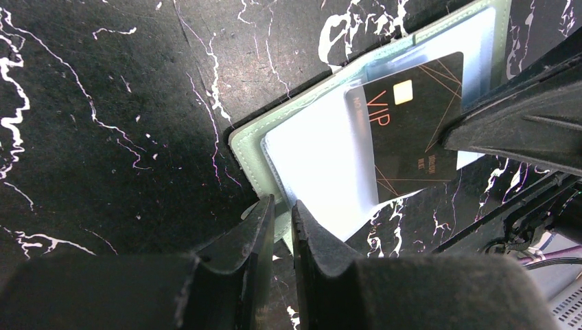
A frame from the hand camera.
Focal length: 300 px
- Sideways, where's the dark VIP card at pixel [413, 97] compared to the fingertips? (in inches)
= right by 2.5
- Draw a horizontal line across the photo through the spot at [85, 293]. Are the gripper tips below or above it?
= above
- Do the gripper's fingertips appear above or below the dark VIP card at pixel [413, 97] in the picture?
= below
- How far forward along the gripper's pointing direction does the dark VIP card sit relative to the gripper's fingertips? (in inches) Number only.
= 1.3
